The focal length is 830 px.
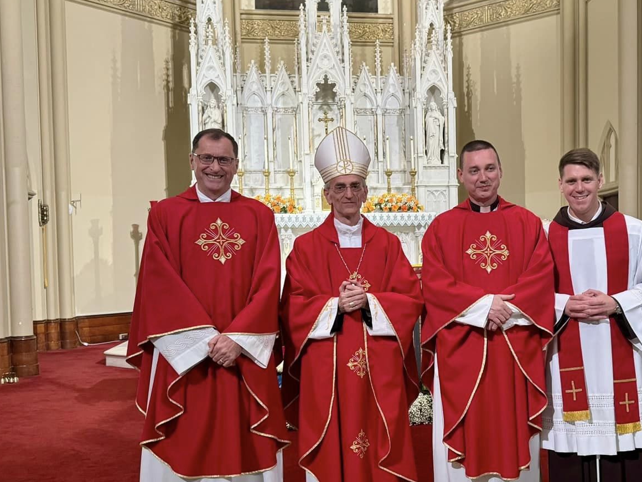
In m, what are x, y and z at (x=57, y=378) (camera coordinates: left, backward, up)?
(2.85, -9.38, -1.50)

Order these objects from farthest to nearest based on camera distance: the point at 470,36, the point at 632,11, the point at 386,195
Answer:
1. the point at 470,36
2. the point at 386,195
3. the point at 632,11

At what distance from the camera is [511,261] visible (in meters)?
3.57

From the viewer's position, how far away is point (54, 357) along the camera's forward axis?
452 inches

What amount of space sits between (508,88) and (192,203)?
461 inches

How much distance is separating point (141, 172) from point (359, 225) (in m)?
10.7

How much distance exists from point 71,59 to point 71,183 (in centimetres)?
186

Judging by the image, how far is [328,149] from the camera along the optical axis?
3.55 m

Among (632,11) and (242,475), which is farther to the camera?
(632,11)

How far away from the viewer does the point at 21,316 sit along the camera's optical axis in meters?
9.58

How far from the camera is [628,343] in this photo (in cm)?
351

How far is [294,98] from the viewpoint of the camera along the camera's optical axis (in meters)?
13.3

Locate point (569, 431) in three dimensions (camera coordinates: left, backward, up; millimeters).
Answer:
(-1081, -3483, -830)

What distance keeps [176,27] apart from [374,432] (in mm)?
12254

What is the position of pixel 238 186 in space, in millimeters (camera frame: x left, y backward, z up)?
(1240, -13029, 830)

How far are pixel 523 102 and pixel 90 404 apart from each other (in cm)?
939

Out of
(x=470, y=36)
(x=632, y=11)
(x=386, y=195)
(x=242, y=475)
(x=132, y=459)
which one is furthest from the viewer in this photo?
(x=470, y=36)

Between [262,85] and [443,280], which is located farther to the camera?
[262,85]

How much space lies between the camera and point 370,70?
50.5 ft

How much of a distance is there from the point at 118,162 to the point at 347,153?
10633mm

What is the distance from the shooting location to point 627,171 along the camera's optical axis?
10.6 meters

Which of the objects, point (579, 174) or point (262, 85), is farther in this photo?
point (262, 85)

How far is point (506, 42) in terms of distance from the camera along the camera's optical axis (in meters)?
14.4
